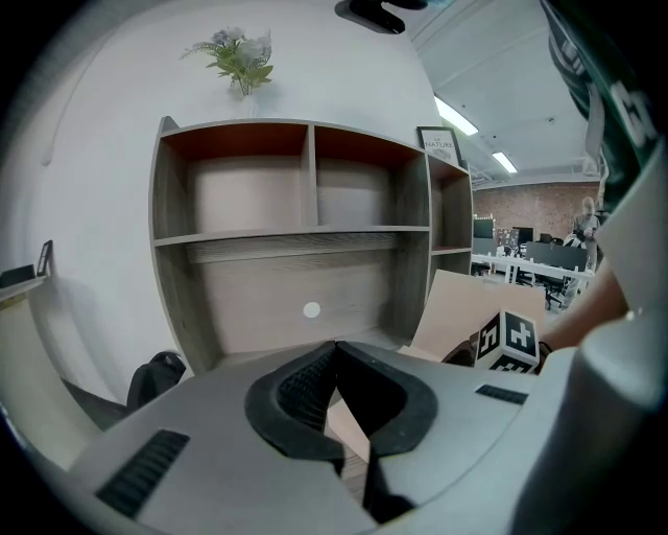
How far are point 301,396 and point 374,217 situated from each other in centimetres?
48.5

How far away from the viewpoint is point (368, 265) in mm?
492

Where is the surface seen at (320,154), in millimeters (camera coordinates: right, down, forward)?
(-39, -303, 375)

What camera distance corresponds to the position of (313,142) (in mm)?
260

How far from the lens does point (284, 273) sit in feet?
1.343

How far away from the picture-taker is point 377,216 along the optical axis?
480 mm

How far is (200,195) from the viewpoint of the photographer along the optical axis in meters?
0.307

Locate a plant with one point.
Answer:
(238,57)

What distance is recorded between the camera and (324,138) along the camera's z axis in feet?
0.991

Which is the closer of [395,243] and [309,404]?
[309,404]

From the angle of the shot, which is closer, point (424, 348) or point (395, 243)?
point (424, 348)

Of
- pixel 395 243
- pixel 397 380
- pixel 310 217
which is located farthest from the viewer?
pixel 395 243

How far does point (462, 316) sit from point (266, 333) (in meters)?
0.552

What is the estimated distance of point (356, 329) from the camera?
0.518 m

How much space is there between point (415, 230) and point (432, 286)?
0.191m

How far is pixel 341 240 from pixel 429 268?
0.262 m

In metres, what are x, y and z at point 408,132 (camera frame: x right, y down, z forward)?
(0.286, -0.525, 0.476)

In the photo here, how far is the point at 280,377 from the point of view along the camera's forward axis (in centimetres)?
6.2
